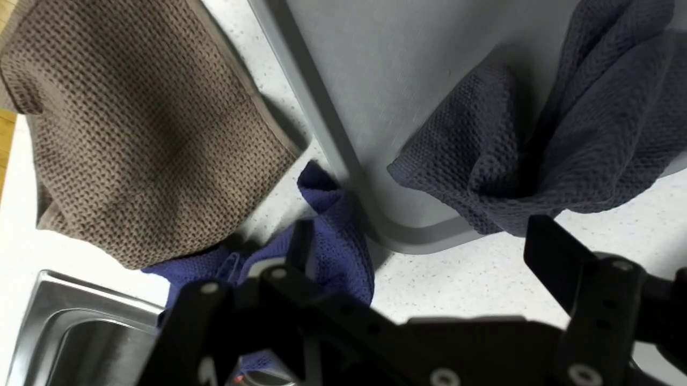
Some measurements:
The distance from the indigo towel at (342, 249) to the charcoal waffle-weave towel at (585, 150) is 0.166 m.
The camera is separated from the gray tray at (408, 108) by 0.300 m.
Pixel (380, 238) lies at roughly 0.345 m from the camera.
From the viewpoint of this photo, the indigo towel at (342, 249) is 0.287 m away.
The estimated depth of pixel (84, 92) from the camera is 0.240 m.
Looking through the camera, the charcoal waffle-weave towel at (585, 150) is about 0.214 m away.
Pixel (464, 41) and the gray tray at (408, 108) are 0.061 m apart.
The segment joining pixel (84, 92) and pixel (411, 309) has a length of 0.342 m.
